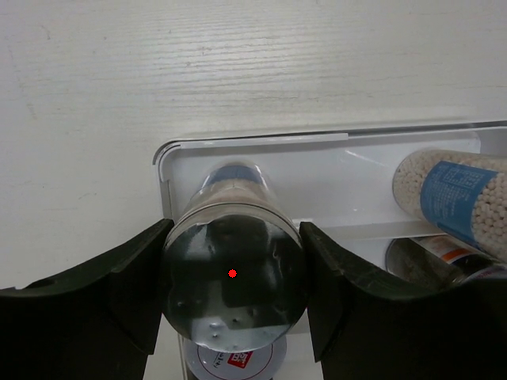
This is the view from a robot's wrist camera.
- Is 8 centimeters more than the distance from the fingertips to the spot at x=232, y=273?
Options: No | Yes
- Yes
